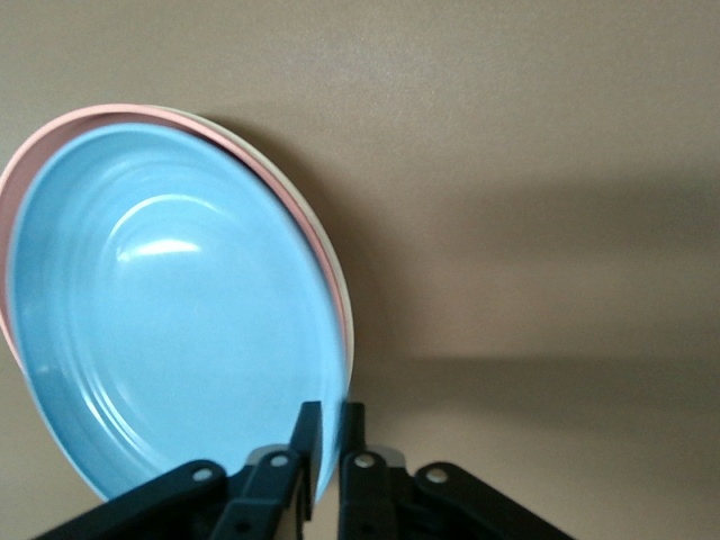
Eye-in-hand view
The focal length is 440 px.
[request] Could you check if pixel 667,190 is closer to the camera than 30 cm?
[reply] Yep.
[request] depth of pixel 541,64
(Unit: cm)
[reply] ~16.2 cm.
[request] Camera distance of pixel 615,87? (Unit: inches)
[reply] ~6.2 in.
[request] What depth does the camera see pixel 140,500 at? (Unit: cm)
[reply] ~10.1 cm.
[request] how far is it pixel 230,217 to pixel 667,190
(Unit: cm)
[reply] ~17.5 cm.
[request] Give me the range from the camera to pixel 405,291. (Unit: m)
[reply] ~0.203 m.
